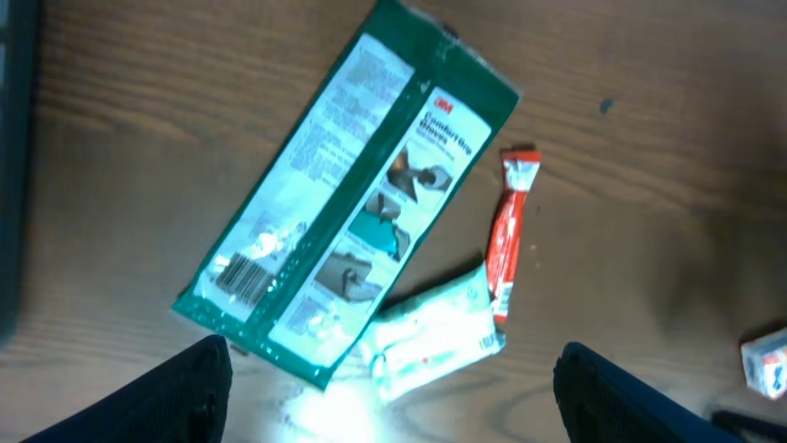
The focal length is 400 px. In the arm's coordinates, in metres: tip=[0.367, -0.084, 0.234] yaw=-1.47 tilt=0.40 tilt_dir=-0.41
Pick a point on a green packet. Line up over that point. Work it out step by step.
Green packet: pixel (413, 103)
Spot straight below the gripper: (338, 235)
Gap right in the picture ≈ 0.060 m
Gap up in the picture ≈ 0.103 m
Picture right, in the arm's axes = (cos(yaw), sin(yaw)) = (cos(-1.47), sin(-1.47)) = (0.101, -0.995)
Picture up, in the arm's axes = (-sin(yaw), cos(yaw)) = (0.995, 0.101)
Move = gap right × picture right + gap up × picture up = 0.060 × (0.101, -0.995) + 0.103 × (0.995, 0.101) = (0.109, -0.049) m
Target = tip + move = (0.367, -0.084) + (0.109, -0.049) = (0.476, -0.133) m
Distance to move = √(0.109² + (-0.049)²) = 0.120 m
Lined up before the move (within 0.02 m)? 0.120 ≥ 0.02, so no
